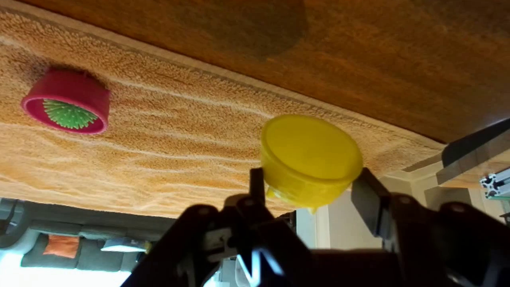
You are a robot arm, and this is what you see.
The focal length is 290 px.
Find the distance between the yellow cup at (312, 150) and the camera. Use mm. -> 158 mm
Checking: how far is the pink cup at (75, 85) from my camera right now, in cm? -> 23 cm
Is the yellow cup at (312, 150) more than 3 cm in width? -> yes
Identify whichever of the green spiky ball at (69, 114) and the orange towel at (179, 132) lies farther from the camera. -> the orange towel
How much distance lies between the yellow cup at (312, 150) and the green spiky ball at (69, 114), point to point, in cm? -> 20 cm
